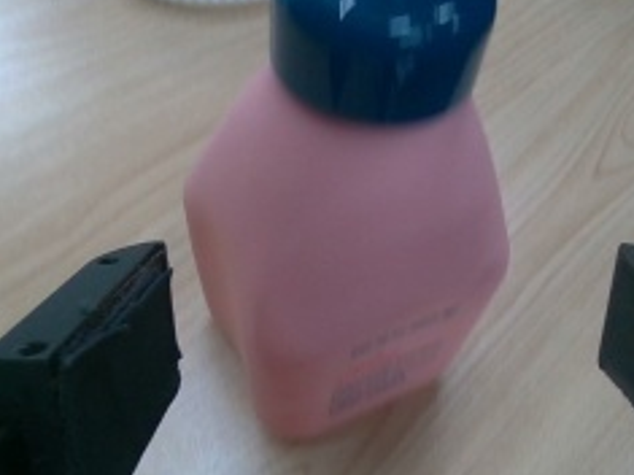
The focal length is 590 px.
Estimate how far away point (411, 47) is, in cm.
8.9
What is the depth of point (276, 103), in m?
0.106
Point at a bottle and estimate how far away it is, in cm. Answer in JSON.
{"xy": [354, 206], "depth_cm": 11.0}
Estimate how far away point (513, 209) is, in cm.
24.3
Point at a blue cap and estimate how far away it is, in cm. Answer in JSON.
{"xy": [384, 25], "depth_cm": 8.8}
